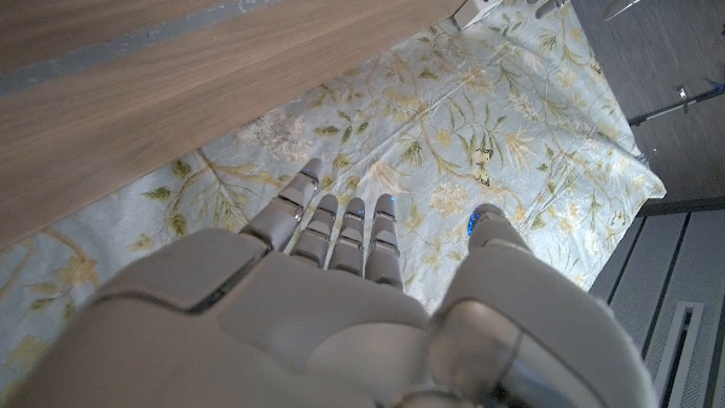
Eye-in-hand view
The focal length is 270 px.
[request] How far is the point at (178,147) from the point at (405,267)? Report lengths in m. Round it. Leave out the unit.
[reply] 0.43
[request] Which has the lower depth value, the point at (73,202) or the point at (405,267)?
[reply] point at (73,202)
[request] Which lies at a shorter distance from the camera: the point at (227,48) or the point at (685,240)?
[reply] point at (227,48)
[request] What's the camera's distance to the point at (663,284)? Report lengths in m. Round it. Leave out the unit.
[reply] 1.39
